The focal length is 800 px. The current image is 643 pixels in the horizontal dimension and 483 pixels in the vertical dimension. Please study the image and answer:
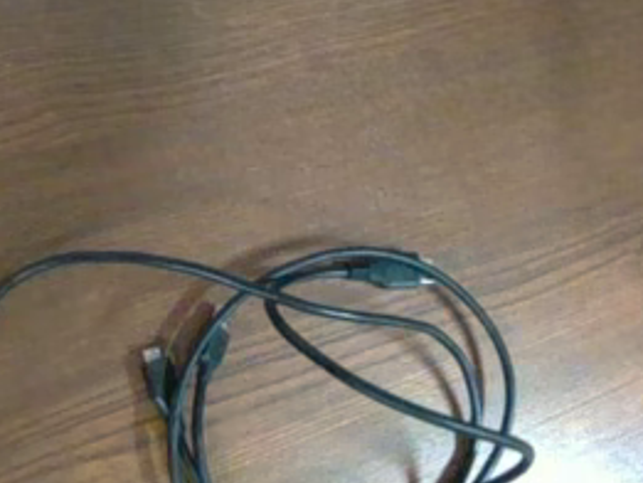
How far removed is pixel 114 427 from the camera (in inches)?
15.38

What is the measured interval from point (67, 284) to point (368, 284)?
16.8 cm

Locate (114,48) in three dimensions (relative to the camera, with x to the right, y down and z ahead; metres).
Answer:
(-0.114, -0.107, 0.435)

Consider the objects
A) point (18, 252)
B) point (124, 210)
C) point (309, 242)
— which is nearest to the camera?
point (18, 252)

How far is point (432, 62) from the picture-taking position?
1.685 feet

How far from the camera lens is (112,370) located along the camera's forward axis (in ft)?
1.300

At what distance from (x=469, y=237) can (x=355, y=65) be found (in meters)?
0.125

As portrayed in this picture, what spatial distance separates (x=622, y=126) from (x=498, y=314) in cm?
17.0

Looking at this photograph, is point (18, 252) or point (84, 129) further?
point (84, 129)

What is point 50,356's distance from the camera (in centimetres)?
38.6

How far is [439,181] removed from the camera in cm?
49.6

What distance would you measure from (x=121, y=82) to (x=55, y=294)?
4.82 inches

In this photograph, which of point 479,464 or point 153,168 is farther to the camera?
point 479,464

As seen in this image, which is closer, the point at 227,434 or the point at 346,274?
the point at 227,434

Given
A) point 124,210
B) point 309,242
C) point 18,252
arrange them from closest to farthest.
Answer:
point 18,252 < point 124,210 < point 309,242

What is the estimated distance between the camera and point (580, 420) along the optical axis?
0.497 m

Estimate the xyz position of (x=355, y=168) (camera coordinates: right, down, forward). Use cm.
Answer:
(1.9, -4.2, 47.6)

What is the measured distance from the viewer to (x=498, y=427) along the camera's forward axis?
474mm

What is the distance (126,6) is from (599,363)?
1.168 feet

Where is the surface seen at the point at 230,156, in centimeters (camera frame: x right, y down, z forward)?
(-5.2, -4.7, 44.7)

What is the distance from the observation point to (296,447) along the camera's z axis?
0.425 meters

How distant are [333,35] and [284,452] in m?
0.247

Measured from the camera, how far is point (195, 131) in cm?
44.2
